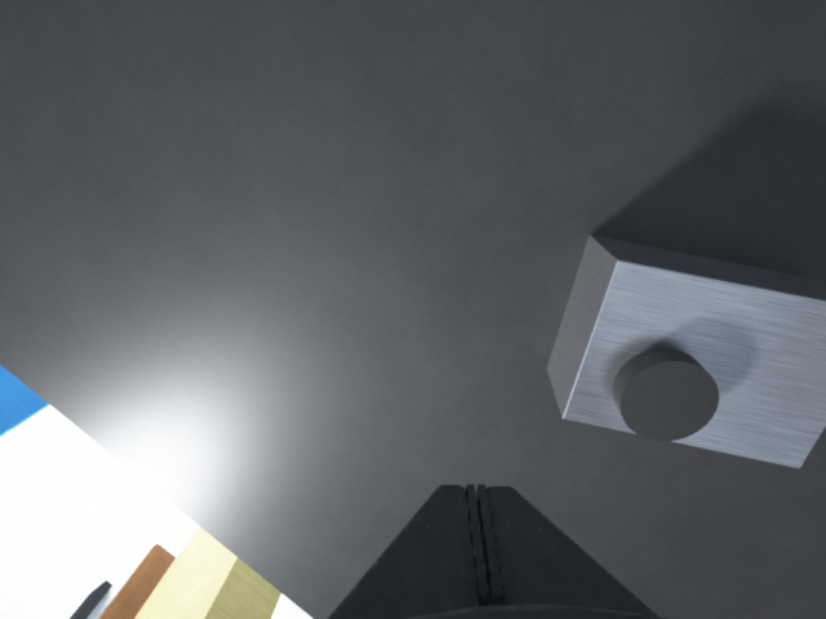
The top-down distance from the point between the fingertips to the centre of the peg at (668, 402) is 3.1 inches.
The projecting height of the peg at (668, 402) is 0.4 inches.
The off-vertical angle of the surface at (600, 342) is 90°.
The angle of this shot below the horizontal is 68°.
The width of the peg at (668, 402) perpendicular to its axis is 1.4 inches.
